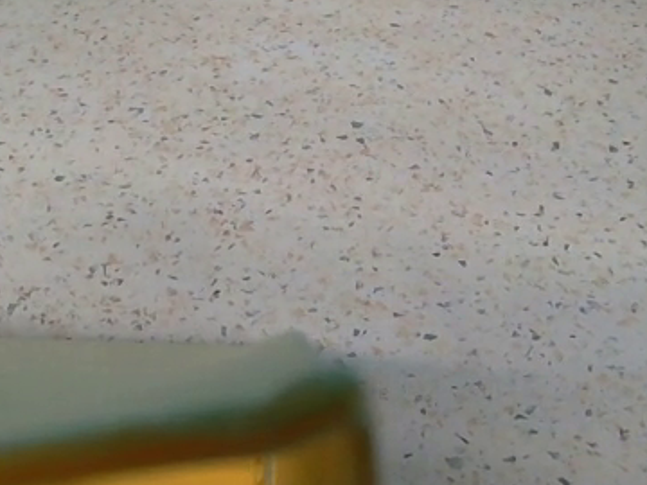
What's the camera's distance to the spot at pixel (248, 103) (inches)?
10.8 in
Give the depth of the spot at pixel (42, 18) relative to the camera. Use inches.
12.2 in
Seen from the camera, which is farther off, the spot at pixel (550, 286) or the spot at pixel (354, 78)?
the spot at pixel (354, 78)
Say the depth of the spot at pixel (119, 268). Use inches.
8.6 in
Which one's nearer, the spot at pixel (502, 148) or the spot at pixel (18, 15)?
the spot at pixel (502, 148)
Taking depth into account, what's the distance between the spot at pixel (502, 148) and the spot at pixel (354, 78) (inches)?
2.6 in
